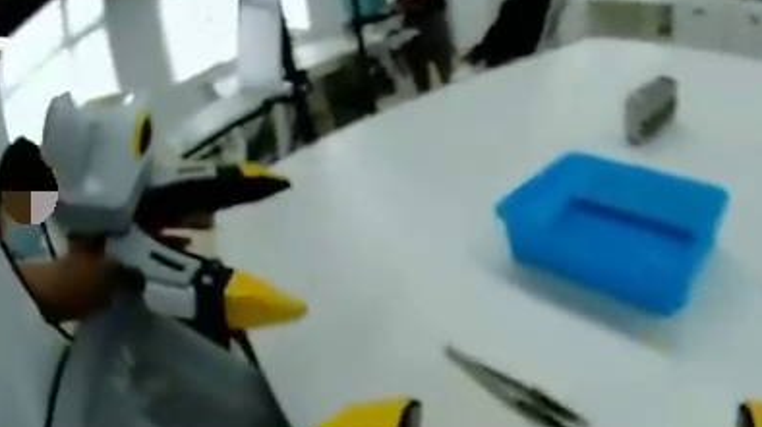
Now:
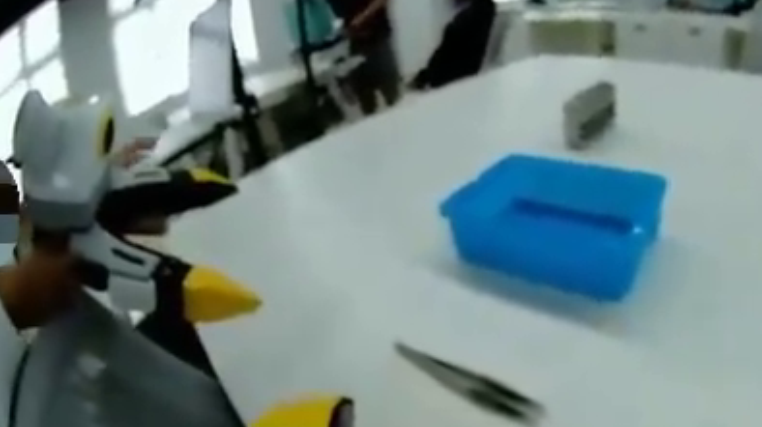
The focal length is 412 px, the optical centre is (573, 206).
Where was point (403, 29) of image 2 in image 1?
[458, 3]
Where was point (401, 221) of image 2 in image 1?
[455, 213]
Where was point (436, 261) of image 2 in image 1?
[489, 261]
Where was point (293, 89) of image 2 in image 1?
[344, 60]
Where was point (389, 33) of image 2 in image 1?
[444, 7]
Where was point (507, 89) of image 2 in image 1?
[565, 75]
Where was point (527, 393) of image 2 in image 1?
[573, 407]
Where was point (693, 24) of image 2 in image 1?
[752, 12]
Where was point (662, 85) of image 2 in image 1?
[722, 80]
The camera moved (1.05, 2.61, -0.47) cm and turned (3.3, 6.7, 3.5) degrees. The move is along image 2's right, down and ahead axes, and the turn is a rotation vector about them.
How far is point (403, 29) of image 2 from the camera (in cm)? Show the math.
Match in image 1: (458, 3)
Lens distortion: too large to triangulate
Depth ≈ 360.0 cm
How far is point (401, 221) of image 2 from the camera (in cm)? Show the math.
Match in image 1: (455, 213)
Lens distortion: too large to triangulate
Depth ≈ 42.6 cm
